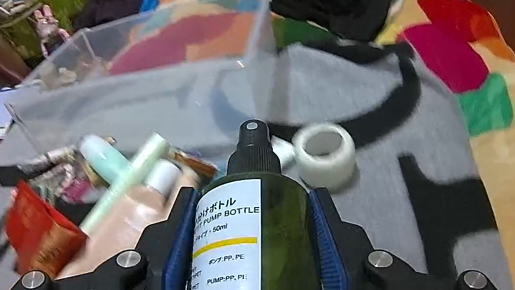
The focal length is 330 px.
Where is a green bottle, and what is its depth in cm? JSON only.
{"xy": [255, 284], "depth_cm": 7.4}
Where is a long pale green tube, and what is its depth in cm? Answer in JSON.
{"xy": [155, 146], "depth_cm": 22.7}
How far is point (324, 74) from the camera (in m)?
0.293
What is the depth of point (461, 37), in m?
0.478
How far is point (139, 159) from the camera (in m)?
0.221
